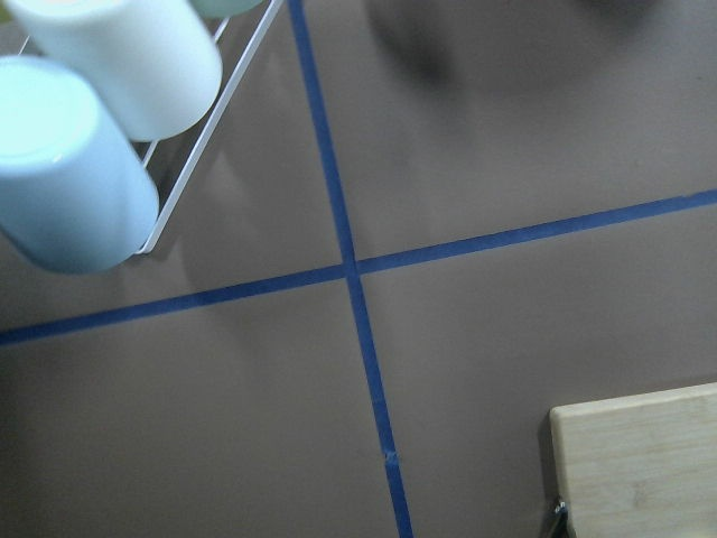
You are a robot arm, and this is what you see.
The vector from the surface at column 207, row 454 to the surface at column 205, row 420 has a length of 2.4 cm.
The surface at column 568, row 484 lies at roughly 35.6 cm from the camera.
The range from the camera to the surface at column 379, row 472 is 36.8 cm.
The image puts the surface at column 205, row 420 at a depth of 36.6 cm.
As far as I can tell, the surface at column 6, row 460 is 36.6 cm from the camera.
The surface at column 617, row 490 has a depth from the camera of 35.5 cm.
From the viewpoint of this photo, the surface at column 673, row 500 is 35.4 cm away.
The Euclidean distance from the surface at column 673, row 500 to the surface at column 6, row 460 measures 46.5 cm.
